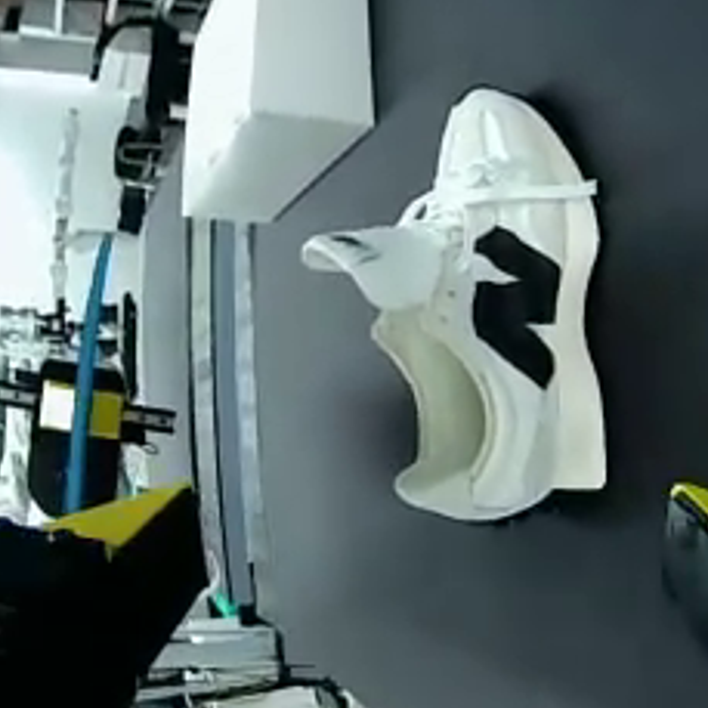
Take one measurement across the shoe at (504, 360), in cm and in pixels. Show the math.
Real size ≈ 20.8 cm
Opposite edges: (433, 184), (558, 491)
Size in pixels = √((558 - 433)² + (491 - 184)²) = 331 px
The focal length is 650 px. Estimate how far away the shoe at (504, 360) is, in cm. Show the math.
Distance = focal length × real size / size in pixels = 650 × 20.8 / 331 = 40.8 cm
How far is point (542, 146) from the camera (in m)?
0.413
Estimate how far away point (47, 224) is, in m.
4.141
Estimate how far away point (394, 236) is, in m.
0.381
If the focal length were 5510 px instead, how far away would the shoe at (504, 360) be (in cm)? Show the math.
Distance = focal length × real size / size in pixels = 5510 × 20.8 / 331 = 346.2 cm
